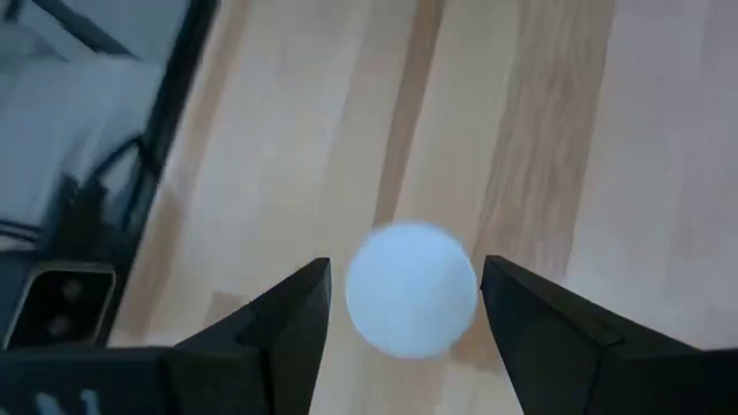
[request] For my depth test, please say which of the white cap at (412,287) and point (684,360) is the farther object.
[reply] white cap at (412,287)
[request] For my depth test, please say which of point (53,355) and point (620,190) is the farther object.
[reply] point (620,190)
[request] From the camera, how far is point (572,272) in inches? Digits only.
[reply] 6.6
[request] Where along the depth axis is point (592,278), counting from the camera in inches? Digits only.
[reply] 6.6
[request] What depth would a depth sensor at the camera report for point (474,29) in inches? Digits only.
[reply] 7.5
[request] Distance of point (617,102) from the lens in inches? Digits only.
[reply] 6.9
[request] Say how far the white cap at (412,287) is from point (572,272). (in inches) Digits only.
[reply] 4.1
[request] Determine the distance from point (684,360) to point (53,355). (in inches) Digits only.
[reply] 2.7
